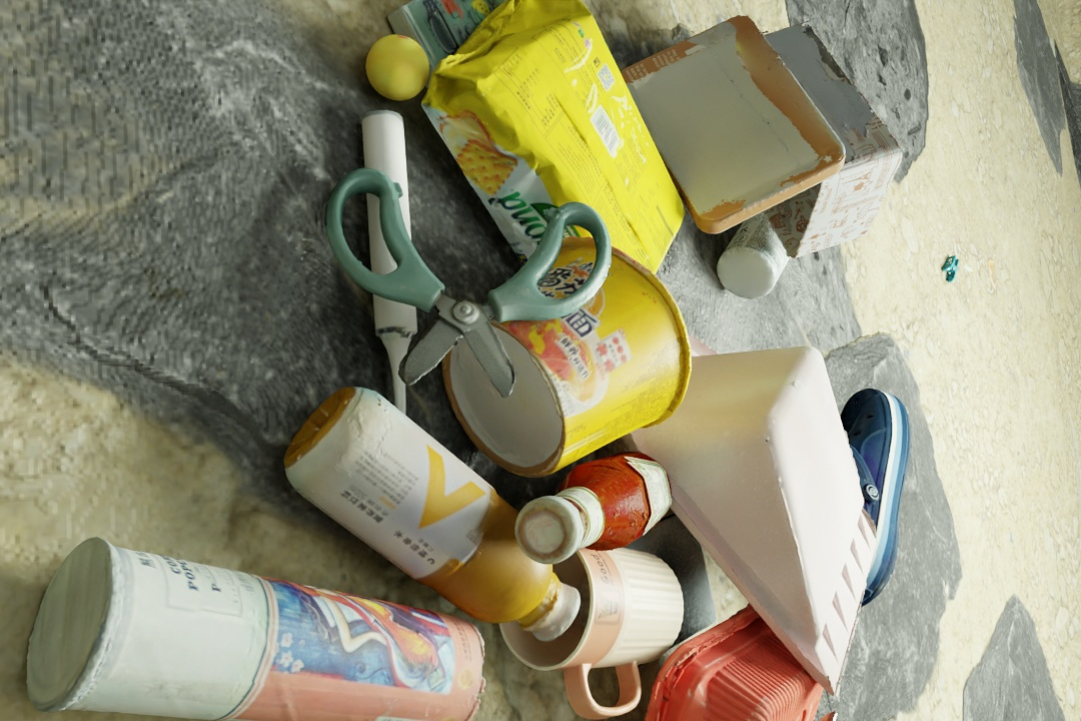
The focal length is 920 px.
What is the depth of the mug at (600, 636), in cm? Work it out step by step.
Endpoints: (678, 581), (568, 700)
True size: about 10.8 cm
Apparent size = sqrt((678 - 568)^2 + (700 - 581)^2) = 162 px
Depth = focal length * true size / apparent size = 920 * 10.8 / 162 = 61.3 cm
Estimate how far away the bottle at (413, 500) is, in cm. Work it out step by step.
Endpoints: (305, 421), (573, 621)
True size: about 19.0 cm
Apparent size = sqrt((573 - 305)^2 + (621 - 421)^2) = 334 px
Depth = focal length * true size / apparent size = 920 * 19.0 / 334 = 52.3 cm
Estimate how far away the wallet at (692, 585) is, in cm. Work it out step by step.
Endpoints: (657, 524), (703, 629)
True size: about 9.1 cm
Apparent size = sqrt((703 - 657)^2 + (629 - 524)^2) = 115 px
Depth = focal length * true size / apparent size = 920 * 9.1 / 115 = 72.8 cm
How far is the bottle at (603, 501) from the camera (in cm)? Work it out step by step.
Endpoints: (515, 527), (670, 488)
True size: about 9.8 cm
Apparent size = sqrt((670 - 515)^2 + (527 - 488)^2) = 160 px
Depth = focal length * true size / apparent size = 920 * 9.8 / 160 = 56.4 cm
